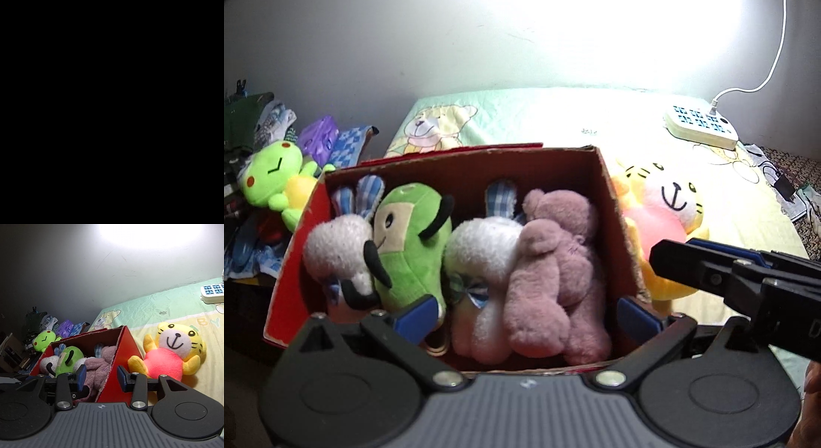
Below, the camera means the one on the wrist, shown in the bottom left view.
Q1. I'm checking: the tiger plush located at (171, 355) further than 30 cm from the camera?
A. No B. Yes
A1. A

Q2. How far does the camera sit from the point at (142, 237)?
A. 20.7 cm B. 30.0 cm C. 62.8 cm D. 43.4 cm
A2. D

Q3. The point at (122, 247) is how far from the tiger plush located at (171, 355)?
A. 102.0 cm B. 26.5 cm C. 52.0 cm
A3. C

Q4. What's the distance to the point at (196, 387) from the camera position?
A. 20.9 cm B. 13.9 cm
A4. A

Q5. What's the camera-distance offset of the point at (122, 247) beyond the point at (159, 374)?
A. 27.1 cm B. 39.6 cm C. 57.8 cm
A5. A

